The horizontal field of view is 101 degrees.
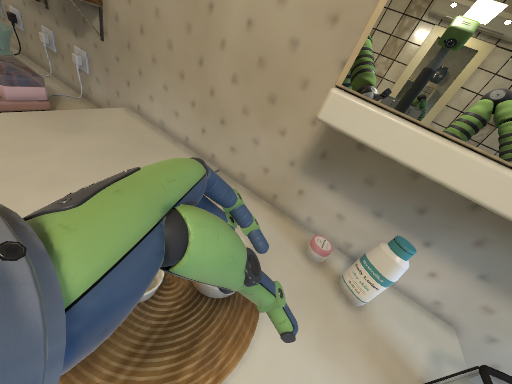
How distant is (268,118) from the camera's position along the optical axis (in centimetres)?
61.0

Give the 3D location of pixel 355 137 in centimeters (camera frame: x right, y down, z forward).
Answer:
(16.1, -8.8, 34.2)

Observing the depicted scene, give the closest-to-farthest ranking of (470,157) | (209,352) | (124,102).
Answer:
1. (470,157)
2. (209,352)
3. (124,102)

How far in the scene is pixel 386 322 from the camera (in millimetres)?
507

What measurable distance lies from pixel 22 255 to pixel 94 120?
89.9 cm

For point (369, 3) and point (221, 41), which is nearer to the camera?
point (369, 3)

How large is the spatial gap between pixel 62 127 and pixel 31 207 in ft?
1.14

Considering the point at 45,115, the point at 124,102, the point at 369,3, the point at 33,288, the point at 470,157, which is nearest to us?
the point at 33,288

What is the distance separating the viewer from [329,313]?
1.549 feet

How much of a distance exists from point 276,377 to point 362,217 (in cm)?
42.3

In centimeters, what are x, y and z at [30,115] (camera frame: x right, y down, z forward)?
(-67.4, -22.9, 63.0)

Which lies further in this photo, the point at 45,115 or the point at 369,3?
the point at 45,115

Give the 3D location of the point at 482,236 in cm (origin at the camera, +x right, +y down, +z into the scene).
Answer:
(50.4, 9.9, 46.9)

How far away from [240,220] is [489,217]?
1.903 feet

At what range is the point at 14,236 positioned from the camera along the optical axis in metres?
0.04

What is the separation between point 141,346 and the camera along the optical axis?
0.31 metres

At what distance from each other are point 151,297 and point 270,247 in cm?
29.8

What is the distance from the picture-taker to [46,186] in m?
0.46

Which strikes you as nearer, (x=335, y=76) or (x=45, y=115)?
(x=335, y=76)

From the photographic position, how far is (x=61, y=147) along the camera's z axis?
572mm

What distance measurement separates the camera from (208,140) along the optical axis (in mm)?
746

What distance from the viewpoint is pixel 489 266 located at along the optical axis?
0.48 m

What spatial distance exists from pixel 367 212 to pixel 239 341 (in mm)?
440
